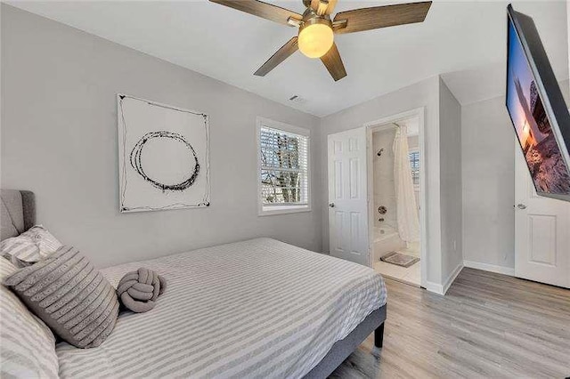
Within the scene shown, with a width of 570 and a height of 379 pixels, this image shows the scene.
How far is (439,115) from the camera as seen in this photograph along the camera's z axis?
2428mm

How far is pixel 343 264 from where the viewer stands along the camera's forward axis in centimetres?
165

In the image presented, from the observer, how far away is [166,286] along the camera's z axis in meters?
1.38

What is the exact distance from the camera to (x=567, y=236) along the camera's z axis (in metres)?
2.43

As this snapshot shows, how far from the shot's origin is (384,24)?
4.45 ft

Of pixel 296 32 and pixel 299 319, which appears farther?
pixel 296 32

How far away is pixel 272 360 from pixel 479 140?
12.7 ft

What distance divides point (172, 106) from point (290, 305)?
6.91 feet

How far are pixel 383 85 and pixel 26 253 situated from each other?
130 inches

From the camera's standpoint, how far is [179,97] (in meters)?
2.24

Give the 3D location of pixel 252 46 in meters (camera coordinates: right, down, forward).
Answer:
(-0.30, -1.30, 1.99)

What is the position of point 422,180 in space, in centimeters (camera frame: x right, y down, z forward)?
(160, -11, 256)

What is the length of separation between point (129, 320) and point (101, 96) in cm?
179

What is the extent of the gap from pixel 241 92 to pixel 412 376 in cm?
306

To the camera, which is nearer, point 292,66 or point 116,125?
point 116,125

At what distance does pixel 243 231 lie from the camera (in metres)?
2.73

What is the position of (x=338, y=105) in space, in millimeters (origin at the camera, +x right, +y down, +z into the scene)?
(804, -1255, 3270)

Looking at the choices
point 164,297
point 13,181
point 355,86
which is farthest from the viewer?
point 355,86

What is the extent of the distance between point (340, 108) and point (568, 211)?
2.87 meters

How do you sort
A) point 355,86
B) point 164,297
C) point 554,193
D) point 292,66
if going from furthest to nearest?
point 355,86 → point 292,66 → point 164,297 → point 554,193

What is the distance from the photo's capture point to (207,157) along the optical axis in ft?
7.91

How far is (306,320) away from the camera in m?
1.04

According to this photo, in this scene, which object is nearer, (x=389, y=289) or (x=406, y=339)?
(x=406, y=339)
